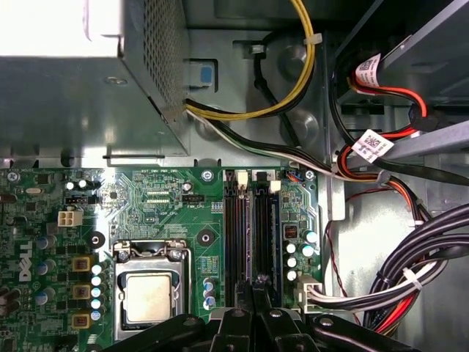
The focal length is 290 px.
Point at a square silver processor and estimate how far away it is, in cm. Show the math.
Location: (149, 290)
Opposite edges: (147, 272), (148, 322)
Size in pixels = sqrt((148 - 147)**2 + (322 - 272)**2) = 50 px
Physical size ~ 3.3 cm
Depth = focal length * physical size / size in pixels = 290 * 3.3 / 50 = 19.1 cm
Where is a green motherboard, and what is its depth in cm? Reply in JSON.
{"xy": [103, 245], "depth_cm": 19.8}
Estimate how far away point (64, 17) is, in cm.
6.4
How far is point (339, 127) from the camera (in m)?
0.153
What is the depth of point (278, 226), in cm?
19.1
